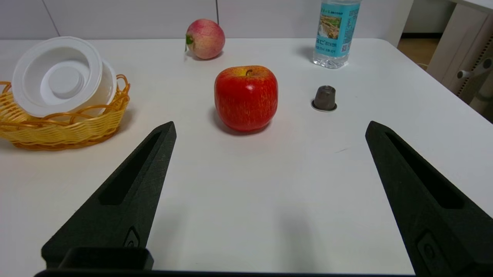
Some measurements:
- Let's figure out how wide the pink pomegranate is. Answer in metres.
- 0.073 meters
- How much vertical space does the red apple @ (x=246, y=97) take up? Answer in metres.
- 0.071 meters
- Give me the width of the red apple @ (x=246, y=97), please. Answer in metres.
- 0.074 meters
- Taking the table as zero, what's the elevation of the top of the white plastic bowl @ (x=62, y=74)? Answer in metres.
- 0.097 meters
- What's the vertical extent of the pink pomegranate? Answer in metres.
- 0.068 meters
